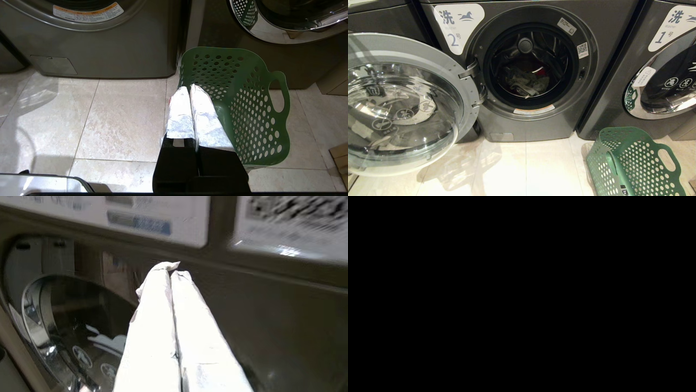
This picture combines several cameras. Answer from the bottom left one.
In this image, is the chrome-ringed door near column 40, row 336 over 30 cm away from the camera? Yes
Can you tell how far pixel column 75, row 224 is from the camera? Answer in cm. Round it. 29 cm
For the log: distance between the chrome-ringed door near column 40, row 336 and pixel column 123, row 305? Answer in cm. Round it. 28 cm
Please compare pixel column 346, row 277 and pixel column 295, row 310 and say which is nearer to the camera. Pixel column 346, row 277
